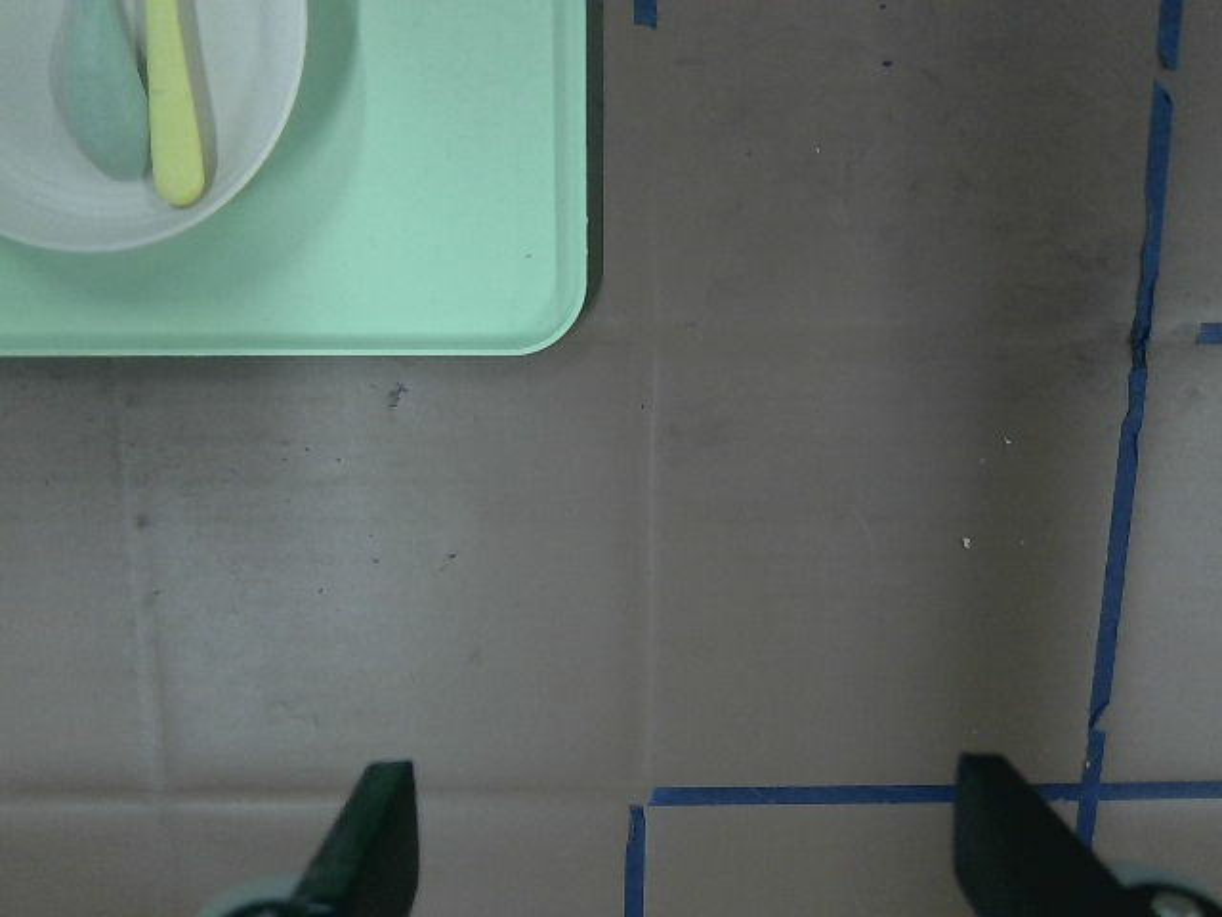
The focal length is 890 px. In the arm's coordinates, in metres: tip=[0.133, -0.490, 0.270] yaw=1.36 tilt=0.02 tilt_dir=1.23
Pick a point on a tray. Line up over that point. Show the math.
Tray: at (382, 266)
Spot straight below the gripper: (631, 514)
Offset right in the picture ≈ -0.113 m
Offset up in the picture ≈ 0.120 m
Picture right, in the arm's axes = (cos(yaw), sin(yaw)) = (cos(1.36), sin(1.36)) = (0.209, 0.978)
Picture up, in the arm's axes = (-sin(yaw), cos(yaw)) = (-0.978, 0.209)
Move = offset right × picture right + offset up × picture up = -0.113 × (0.209, 0.978) + 0.120 × (-0.978, 0.209) = (-0.141, -0.085) m
New position = tip + move = (0.133, -0.490) + (-0.141, -0.085) = (-0.008, -0.575) m
Length of the move = √((-0.141)² + (-0.085)²) = 0.165 m
Already lined up (within 0.02 m)? 0.165 ≥ 0.02, so no
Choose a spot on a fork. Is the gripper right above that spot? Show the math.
Fork: at (172, 107)
Spot straight below the gripper: (631, 514)
Offset right in the picture ≈ -0.196 m
Offset up in the picture ≈ 0.187 m
Picture right, in the arm's axes = (cos(yaw), sin(yaw)) = (cos(1.36), sin(1.36)) = (0.209, 0.978)
Picture up, in the arm's axes = (-sin(yaw), cos(yaw)) = (-0.978, 0.209)
Move = offset right × picture right + offset up × picture up = -0.196 × (0.209, 0.978) + 0.187 × (-0.978, 0.209) = (-0.224, -0.153) m
New position = tip + move = (0.133, -0.490) + (-0.224, -0.153) = (-0.091, -0.643) m
Length of the move = √((-0.224)² + (-0.153)²) = 0.271 m
Lined up (within 0.02 m)? 0.271 ≥ 0.02, so no
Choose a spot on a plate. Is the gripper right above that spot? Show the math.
Plate: at (239, 142)
Spot straight below the gripper: (631, 514)
Offset right in the picture ≈ -0.172 m
Offset up in the picture ≈ 0.175 m
Picture right, in the arm's axes = (cos(yaw), sin(yaw)) = (cos(1.36), sin(1.36)) = (0.209, 0.978)
Picture up, in the arm's axes = (-sin(yaw), cos(yaw)) = (-0.978, 0.209)
Move = offset right × picture right + offset up × picture up = -0.172 × (0.209, 0.978) + 0.175 × (-0.978, 0.209) = (-0.207, -0.132) m
New position = tip + move = (0.133, -0.490) + (-0.207, -0.132) = (-0.074, -0.622) m
Length of the move = √((-0.207)² + (-0.132)²) = 0.246 m
Lined up (within 0.02 m)? 0.246 ≥ 0.02, so no
